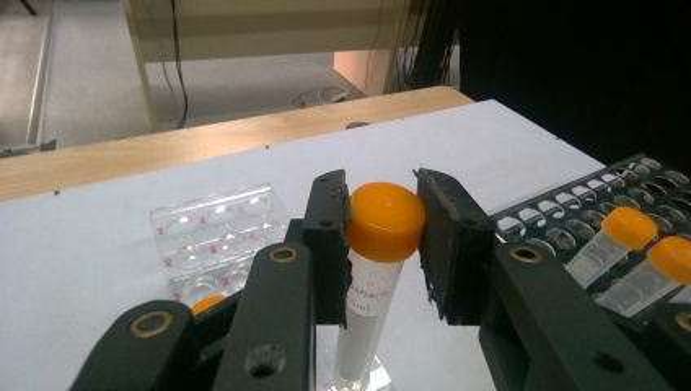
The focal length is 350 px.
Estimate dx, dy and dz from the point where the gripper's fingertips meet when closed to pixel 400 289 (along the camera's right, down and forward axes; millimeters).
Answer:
(34, 68, 167)

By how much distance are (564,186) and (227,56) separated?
1.446 m

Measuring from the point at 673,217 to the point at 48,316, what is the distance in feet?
1.505

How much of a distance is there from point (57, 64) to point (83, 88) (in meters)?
0.381

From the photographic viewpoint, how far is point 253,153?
0.390 meters

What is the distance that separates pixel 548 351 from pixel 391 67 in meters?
1.863

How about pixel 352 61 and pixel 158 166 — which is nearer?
pixel 158 166

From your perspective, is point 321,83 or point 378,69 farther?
point 321,83

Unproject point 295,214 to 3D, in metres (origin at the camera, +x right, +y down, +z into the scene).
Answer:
(-0.044, 0.018, 0.327)

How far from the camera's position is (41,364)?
8.19 inches

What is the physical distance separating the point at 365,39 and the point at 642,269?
166.7 cm

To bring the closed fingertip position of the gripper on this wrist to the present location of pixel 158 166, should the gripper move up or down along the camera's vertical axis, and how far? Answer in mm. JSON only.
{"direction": "up", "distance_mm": 37}

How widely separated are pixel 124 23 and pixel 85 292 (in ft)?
10.147

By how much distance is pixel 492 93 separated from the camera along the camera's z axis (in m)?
1.309

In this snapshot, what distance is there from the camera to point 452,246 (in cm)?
7.7

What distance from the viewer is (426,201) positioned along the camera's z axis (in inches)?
3.90

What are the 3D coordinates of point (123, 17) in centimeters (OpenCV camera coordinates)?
(-171.5, -137.9, 271.8)

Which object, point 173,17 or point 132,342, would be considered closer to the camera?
point 132,342

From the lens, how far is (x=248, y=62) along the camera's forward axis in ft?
7.328

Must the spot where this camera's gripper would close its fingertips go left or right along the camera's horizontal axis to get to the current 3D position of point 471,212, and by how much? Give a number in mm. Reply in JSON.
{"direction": "right", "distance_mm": 19}

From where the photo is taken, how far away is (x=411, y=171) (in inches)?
15.81

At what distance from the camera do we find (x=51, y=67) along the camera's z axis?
194.4 centimetres

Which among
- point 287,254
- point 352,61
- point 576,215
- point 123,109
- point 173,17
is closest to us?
point 287,254

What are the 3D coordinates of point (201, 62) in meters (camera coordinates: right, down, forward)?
(-0.870, -0.805, 2.146)

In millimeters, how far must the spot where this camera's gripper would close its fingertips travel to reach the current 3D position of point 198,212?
149

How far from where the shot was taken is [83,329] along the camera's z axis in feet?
0.742

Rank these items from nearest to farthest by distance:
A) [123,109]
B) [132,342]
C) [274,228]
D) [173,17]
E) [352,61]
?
1. [132,342]
2. [274,228]
3. [173,17]
4. [123,109]
5. [352,61]
